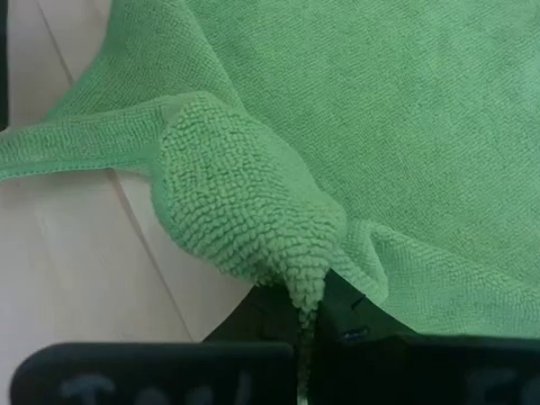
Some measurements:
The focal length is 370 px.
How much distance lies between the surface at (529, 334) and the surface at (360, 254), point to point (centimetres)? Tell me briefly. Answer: Roughly 9.1cm in a straight line.
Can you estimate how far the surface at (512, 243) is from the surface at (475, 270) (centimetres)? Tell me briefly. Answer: ~3.0cm
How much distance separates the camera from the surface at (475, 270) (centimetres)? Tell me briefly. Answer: Approximately 17.8cm.
